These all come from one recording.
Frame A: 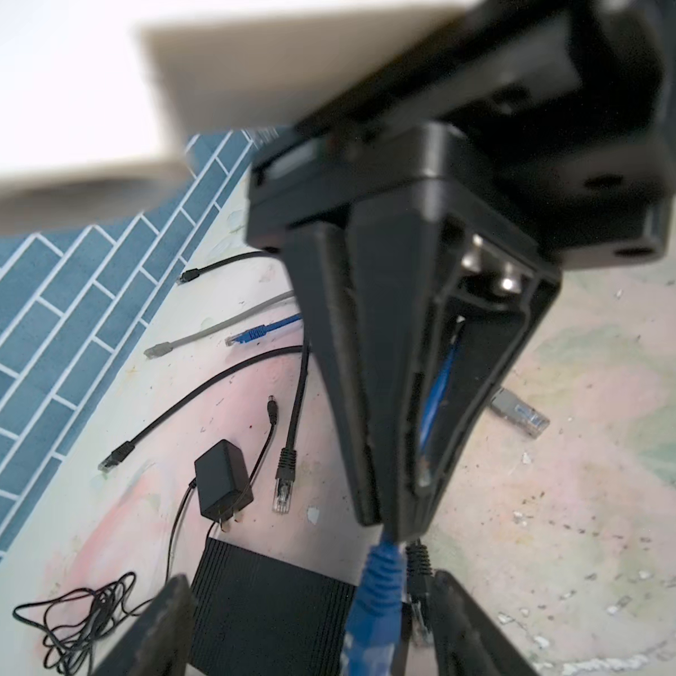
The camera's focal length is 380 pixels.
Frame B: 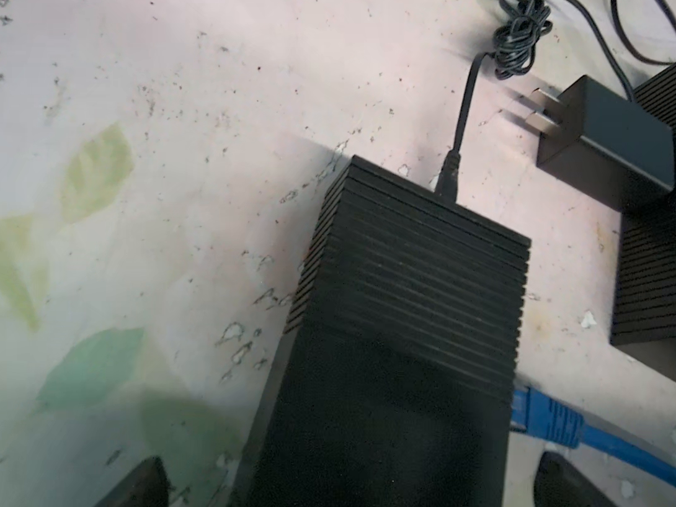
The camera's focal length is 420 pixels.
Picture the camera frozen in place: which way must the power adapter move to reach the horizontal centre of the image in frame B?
left
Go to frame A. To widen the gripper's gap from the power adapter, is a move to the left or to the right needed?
right
